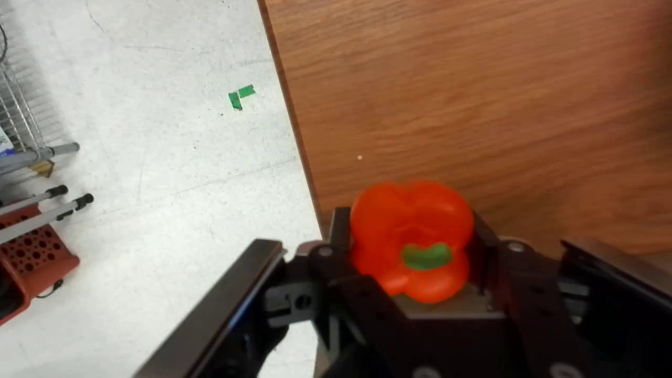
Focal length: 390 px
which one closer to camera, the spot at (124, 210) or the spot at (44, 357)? spot at (124, 210)
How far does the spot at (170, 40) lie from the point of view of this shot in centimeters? 98.9
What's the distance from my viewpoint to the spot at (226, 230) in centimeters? 110.6
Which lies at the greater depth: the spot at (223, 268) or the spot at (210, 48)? spot at (223, 268)
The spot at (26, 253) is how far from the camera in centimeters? 106.8
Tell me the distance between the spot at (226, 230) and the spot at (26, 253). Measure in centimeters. 54.7
